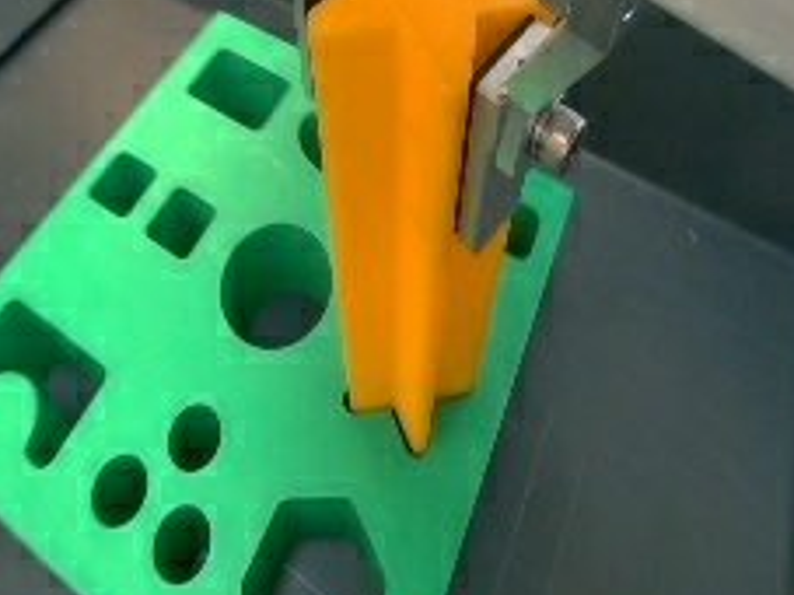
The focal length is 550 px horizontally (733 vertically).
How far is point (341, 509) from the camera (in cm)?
22.6
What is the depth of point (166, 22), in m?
0.418
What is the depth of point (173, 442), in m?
0.229
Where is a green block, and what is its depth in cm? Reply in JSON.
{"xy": [120, 397], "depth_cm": 23.4}
